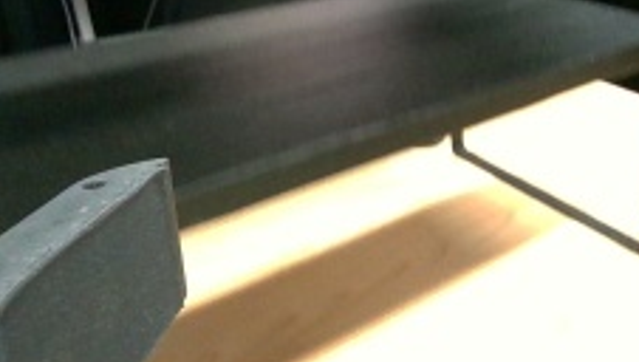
1. What's the camera depth reading for the surface at 394,55? Tell me briefly.
It's about 28.3 centimeters away.
2. For this image, determine the depth of the surface at 518,247. Tell me briefly.
Approximately 41.3 centimeters.
3. What is the distance between the surface at 329,100 and the surface at 394,55, measured point to point? Tell me briefly.
About 5.6 centimeters apart.
4. How far does the camera sit from the surface at 329,100? Tell me briefly.
Estimated at 24.4 centimeters.
5. camera to the surface at 510,352 distance pls
Tell me briefly.
About 34.0 centimeters.
